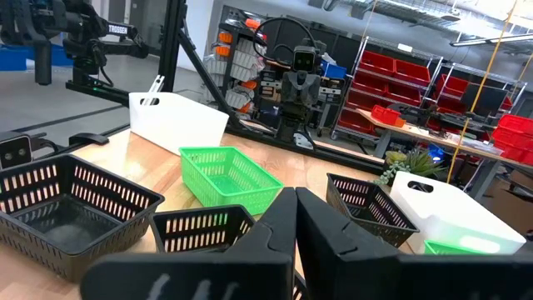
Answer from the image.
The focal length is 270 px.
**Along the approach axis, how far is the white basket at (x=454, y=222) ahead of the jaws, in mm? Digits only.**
224

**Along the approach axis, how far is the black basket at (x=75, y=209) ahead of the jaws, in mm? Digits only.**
176

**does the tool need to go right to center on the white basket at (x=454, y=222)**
Yes

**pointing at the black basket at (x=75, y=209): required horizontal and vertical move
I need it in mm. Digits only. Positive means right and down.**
-237, 119

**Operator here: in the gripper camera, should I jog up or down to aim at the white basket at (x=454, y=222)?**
down

